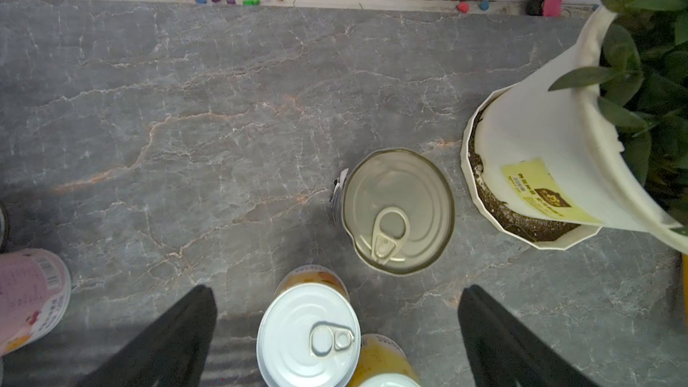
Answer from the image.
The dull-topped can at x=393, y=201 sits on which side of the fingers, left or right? Right
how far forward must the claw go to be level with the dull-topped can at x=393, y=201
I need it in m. 0.07m
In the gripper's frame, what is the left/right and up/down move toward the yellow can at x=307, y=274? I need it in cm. 2cm left; 9cm down
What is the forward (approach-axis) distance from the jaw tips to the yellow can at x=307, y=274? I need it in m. 0.09m
